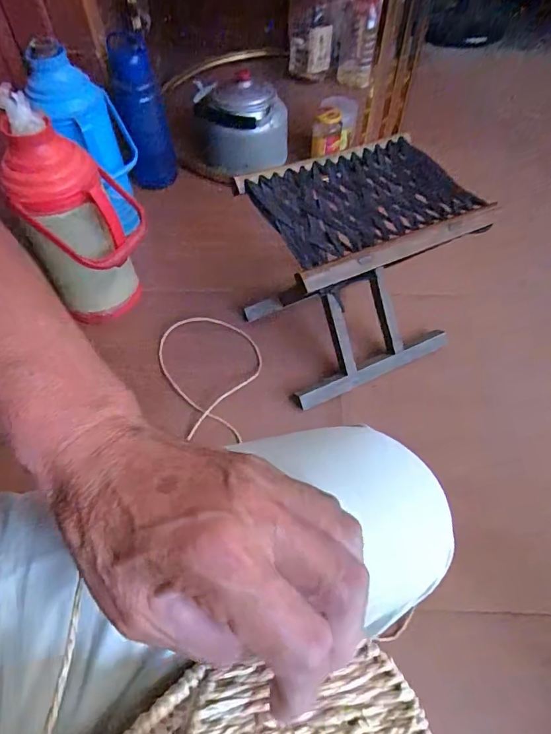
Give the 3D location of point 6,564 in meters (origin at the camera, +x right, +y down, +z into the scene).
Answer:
(-0.149, 0.110, 0.256)

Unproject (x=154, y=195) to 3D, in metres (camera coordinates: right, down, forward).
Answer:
(-0.305, -0.433, 1.160)

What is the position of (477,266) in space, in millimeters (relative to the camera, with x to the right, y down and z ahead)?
(413, -206, 944)

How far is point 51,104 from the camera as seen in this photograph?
815 millimetres

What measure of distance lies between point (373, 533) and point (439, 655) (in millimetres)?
458

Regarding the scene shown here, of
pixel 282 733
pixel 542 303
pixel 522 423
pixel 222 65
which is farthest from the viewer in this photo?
pixel 222 65

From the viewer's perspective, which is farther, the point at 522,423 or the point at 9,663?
the point at 522,423

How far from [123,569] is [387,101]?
132.0cm

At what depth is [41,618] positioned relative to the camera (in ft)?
0.806

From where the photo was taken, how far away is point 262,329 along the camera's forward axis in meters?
0.948

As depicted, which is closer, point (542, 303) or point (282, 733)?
point (282, 733)

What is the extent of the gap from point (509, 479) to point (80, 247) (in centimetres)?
80.8

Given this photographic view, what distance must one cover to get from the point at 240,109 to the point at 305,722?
115.7 centimetres

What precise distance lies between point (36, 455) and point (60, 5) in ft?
3.159

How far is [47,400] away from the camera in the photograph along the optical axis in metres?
0.211

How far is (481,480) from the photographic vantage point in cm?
74.2

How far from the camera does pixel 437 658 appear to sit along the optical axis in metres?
0.590

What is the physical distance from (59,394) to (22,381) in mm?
17

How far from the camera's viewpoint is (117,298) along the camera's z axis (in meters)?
0.914

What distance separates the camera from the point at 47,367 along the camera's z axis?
0.719 ft

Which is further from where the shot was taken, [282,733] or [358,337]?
[358,337]

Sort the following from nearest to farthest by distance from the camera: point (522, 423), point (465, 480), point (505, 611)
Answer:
point (505, 611), point (465, 480), point (522, 423)

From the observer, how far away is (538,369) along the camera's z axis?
872mm
